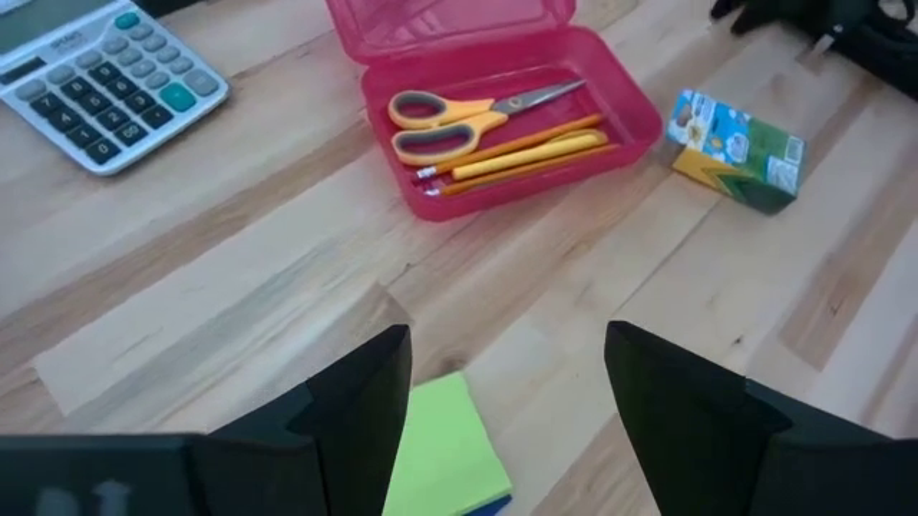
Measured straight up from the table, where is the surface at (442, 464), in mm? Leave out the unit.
15
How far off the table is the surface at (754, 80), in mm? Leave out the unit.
0
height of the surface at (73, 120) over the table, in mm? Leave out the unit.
19
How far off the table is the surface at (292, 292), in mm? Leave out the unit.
0
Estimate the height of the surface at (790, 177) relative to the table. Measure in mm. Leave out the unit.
32
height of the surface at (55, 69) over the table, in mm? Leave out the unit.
24
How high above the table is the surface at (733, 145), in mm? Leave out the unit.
32
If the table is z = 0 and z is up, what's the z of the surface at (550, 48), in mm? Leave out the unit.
20
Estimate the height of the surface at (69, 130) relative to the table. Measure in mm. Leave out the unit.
17
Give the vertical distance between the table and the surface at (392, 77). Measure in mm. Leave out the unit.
15
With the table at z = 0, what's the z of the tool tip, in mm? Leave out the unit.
198
